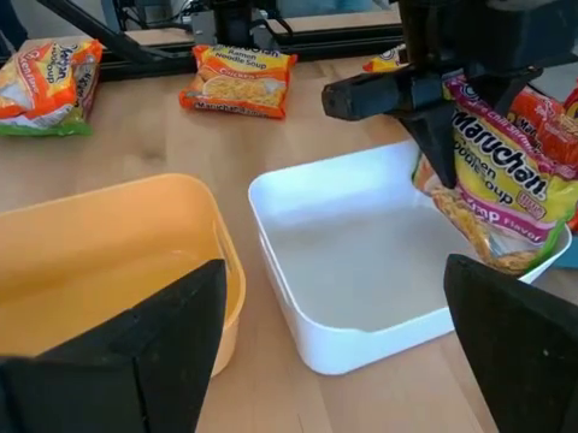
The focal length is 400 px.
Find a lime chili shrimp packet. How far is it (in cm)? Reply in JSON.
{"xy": [509, 203], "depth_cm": 25.9}
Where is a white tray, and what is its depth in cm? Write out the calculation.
Location: (360, 239)
Edge pixels: (330, 159), (404, 349)
Apparent span = sqrt((404 - 330)**2 + (349 - 159)**2) = 204 px
True span ~ 17.0 cm
Depth = focal length * true span / apparent span = 400 * 17.0 / 204 = 33.3 cm
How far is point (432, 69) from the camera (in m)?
0.260
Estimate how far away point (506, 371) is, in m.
0.081
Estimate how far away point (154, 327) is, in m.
0.068
